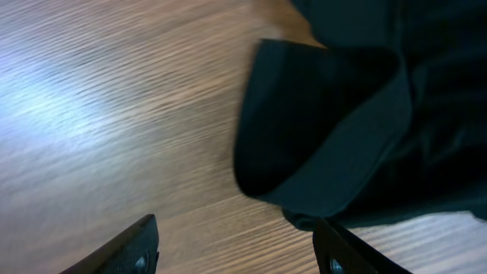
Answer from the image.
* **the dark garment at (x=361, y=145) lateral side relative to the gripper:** Right.
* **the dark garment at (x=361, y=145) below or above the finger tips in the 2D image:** Above.
